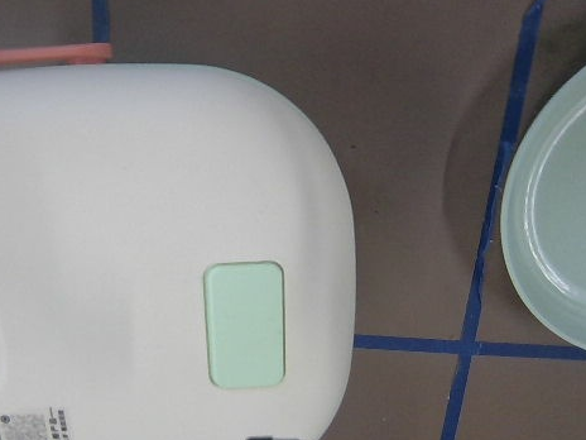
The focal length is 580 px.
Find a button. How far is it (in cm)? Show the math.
Position in the image: (246, 321)
Edges: (206, 327), (284, 323)
Span in the image = √((284 - 206)² + (327 - 323)²) = 78 px
Real span ≈ 2.6 cm
Depth = focal length · real span / span in the image = 580 · 2.6 / 78 = 19.3 cm
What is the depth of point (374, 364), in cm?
39.7
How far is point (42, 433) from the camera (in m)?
0.204
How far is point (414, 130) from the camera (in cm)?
34.7
